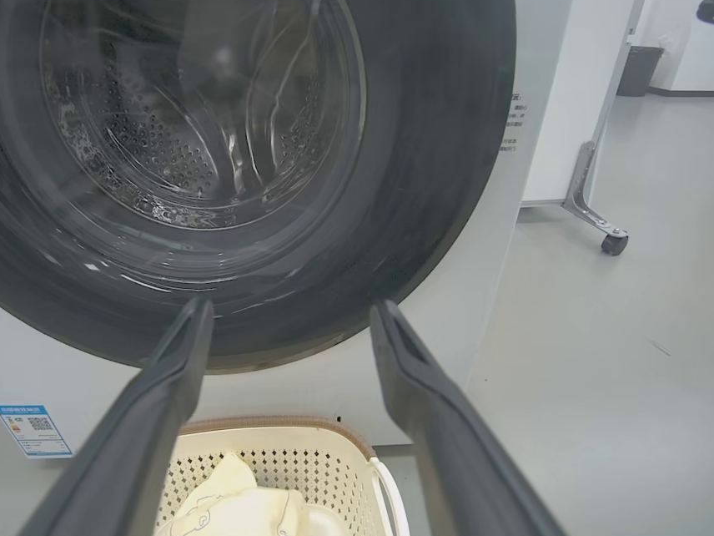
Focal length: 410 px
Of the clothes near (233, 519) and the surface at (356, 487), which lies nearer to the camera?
The clothes near (233, 519).

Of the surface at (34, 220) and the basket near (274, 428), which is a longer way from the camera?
The basket near (274, 428).

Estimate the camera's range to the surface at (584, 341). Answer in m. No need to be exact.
0.82 metres.

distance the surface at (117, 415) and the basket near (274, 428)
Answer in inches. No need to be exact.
16 inches.

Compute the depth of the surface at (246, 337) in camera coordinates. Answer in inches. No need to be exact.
15 inches.

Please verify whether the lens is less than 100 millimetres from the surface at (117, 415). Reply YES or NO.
YES.

